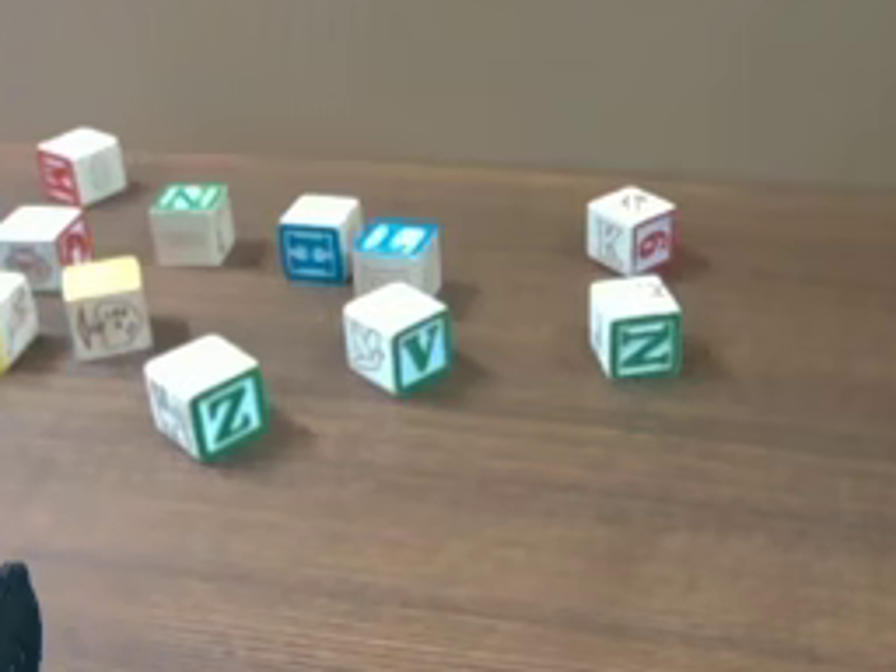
Q1. Does the pale cube near x=204, y=379 measure narrower than 1.7 cm? True or false?
A1. false

Q2. Depth check: is the pale cube near x=204, y=379 closer to or farther from the camera than the top block near x=82, y=159 is? Answer closer or farther.
A2. closer

Q3. Using the pale cube near x=204, y=379 as the anchor, which vertical direction in the image is the top block near x=82, y=159? Answer up or down.
A3. up

Q4. Left or right: in which direction does the top block near x=82, y=159 need to move to be horizontally centred, with the camera kept still?
A4. right

Q5. Would the pale cube near x=204, y=379 need to be nudged right or left to be horizontally centred in the image?
A5. right

